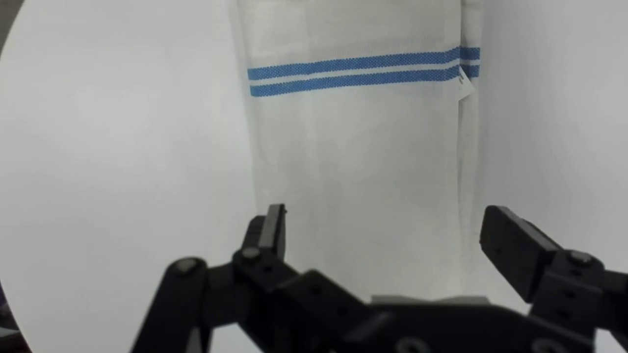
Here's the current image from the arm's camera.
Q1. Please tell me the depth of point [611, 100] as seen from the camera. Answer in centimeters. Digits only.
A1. 30.5

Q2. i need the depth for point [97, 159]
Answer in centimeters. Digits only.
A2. 39.6

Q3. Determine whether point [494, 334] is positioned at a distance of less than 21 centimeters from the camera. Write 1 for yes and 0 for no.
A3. 1

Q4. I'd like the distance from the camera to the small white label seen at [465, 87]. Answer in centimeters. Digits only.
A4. 31.5

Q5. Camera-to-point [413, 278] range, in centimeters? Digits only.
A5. 37.6

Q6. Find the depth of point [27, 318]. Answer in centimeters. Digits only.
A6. 48.5

